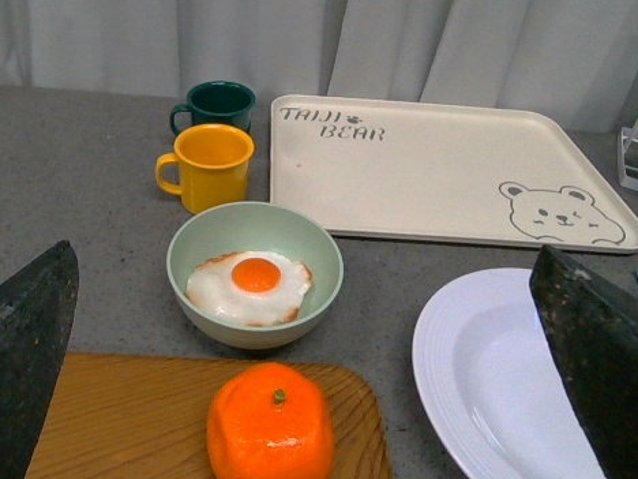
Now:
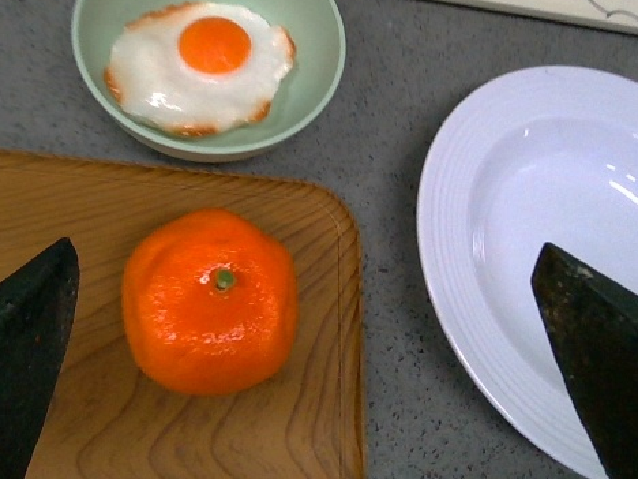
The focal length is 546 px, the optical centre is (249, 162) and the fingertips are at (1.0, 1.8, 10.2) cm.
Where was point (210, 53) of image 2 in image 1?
[253, 280]
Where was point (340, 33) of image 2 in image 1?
[339, 259]
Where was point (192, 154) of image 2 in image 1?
[246, 342]
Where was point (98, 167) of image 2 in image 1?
[180, 360]
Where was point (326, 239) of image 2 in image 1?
[351, 401]
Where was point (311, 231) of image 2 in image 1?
[339, 396]
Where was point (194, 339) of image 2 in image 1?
[260, 442]
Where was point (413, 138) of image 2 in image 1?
[408, 332]
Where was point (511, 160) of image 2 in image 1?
[479, 337]
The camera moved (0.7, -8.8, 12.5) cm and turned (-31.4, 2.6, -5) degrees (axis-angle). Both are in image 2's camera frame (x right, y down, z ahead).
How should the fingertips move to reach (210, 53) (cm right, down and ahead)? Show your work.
In image 1: (253, 280)
Lens distortion: small
With the camera's turn undone = (253, 280) rotated by (31.4, -2.6, 5) degrees = (230, -29)
Parallax in y = -29 − 53 = -82 px
Pixels from centre = -29 − 162 = -191 px
Depth = (focal length × move down − pixels from centre × move ahead) ÷ parallax = (546 × (-8.8) − (-191) × 12.5) ÷ (-82) = (-4804.8 − (-2387.5)) ÷ (-82) = -2417.3 ÷ (-82) = 29.5 cm
Right of the camera = (x − centre x) × depth ÷ focal length = (210 − 249) × 29.5 ÷ 546 = -2.1 cm
Down from the camera = (y − centre y) × depth ÷ focal length = (53 − 162) × 29.5 ÷ 546 = -5.9 cm
From the fingertips = (right, down, depth) − fingertips = (-2.1, -5.9, 29.5) − (1.0, 1.8, 10.2) = (-3.1, -7.7, 19.3) cm
Between the fingers? no
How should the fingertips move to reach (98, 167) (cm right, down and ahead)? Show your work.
In image 1: (180, 360)
Lens distortion: small
With the camera's turn undone = (180, 360) rotated by (31.4, -2.6, 5) degrees = (154, 44)
Parallax in y = 44 − 167 = -123 px
Pixels from centre = 44 − 162 = -118 px
Depth = (focal length × move down − pixels from centre × move ahead) ÷ parallax = (546 × (-8.8) − (-118) × 12.5) ÷ (-123) = (-4804.8 − (-1475)) ÷ (-123) = -3329.8 ÷ (-123) = 27.1 cm
Right of the camera = (x − centre x) × depth ÷ focal length = (98 − 249) × 27.1 ÷ 546 = -7.5 cm
Down from the camera = (y − centre y) × depth ÷ focal length = (167 − 162) × 27.1 ÷ 546 = 0.2 cm
From the fingertips = (right, down, depth) − fingertips = (-7.5, 0.2, 27.1) − (1.0, 1.8, 10.2) = (-8.5, -1.6, 16.9) cm
Between the fingers? no
